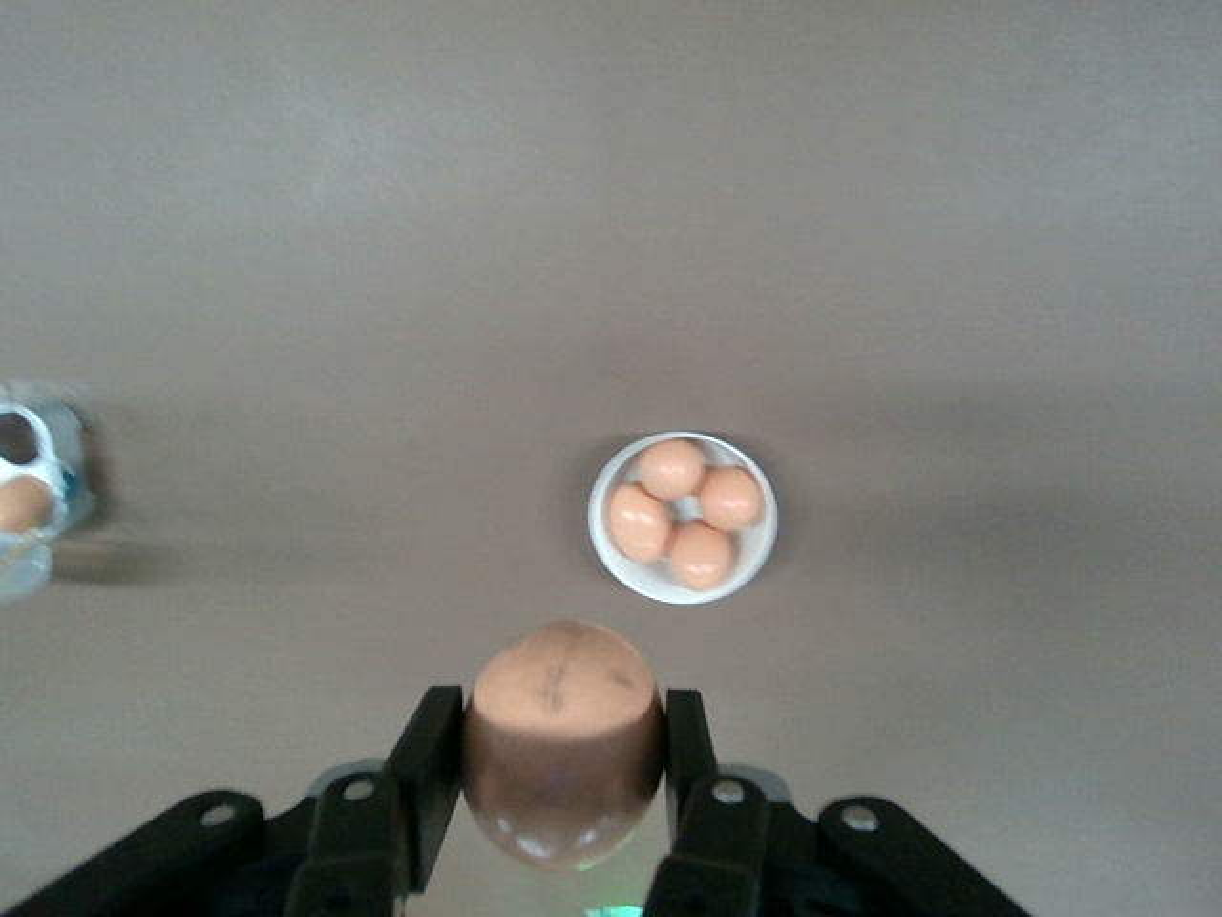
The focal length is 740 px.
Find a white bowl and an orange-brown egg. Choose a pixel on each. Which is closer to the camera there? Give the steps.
White bowl: at (611, 566), depth: about 50.1 cm
Orange-brown egg: at (566, 736), depth: about 14.1 cm
Comparison: 14.1 < 50.1
Closer: orange-brown egg
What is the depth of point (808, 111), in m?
0.451
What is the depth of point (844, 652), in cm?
55.5
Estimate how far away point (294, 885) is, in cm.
8.9
